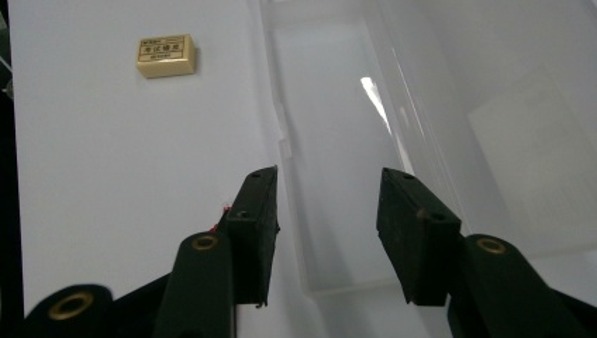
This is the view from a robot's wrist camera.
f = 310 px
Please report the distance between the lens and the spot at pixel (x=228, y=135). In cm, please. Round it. 18 cm.
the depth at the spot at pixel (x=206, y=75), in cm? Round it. Maybe 19 cm.
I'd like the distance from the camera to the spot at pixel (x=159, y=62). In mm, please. Roughly 184 mm from the viewpoint.
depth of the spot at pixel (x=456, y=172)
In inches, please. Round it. I'd say 6 in.
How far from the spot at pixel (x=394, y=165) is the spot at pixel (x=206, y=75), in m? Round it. Somewhere around 0.13 m.
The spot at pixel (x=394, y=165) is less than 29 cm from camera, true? yes
